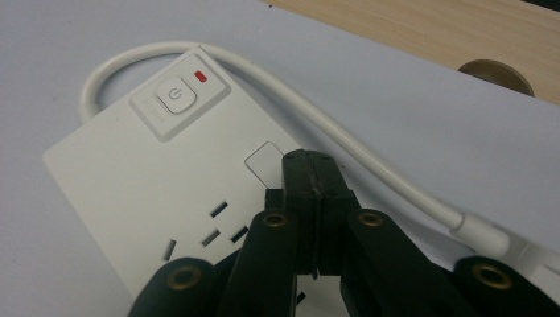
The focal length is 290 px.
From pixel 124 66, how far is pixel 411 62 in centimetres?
16.2

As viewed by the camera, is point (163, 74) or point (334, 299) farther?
point (163, 74)

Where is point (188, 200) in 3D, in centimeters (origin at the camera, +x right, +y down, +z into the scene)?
(-3.6, 1.6, 11.2)

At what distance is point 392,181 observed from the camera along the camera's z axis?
0.381 feet

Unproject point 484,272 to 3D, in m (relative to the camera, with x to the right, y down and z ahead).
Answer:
(0.042, 0.023, 0.058)

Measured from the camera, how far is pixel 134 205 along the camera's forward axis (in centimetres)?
11.2

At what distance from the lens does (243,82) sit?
15.8 centimetres

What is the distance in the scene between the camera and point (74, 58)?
0.167 metres

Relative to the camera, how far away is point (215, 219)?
0.109 meters

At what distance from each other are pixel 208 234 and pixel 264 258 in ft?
0.177

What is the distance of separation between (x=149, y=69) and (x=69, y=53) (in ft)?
0.173

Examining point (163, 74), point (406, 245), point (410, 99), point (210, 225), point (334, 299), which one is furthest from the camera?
point (410, 99)

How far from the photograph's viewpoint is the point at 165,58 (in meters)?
0.164

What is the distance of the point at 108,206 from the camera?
0.112m

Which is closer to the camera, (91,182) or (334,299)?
(334,299)

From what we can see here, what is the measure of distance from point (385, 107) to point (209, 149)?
94 mm

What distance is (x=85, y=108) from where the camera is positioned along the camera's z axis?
0.144m
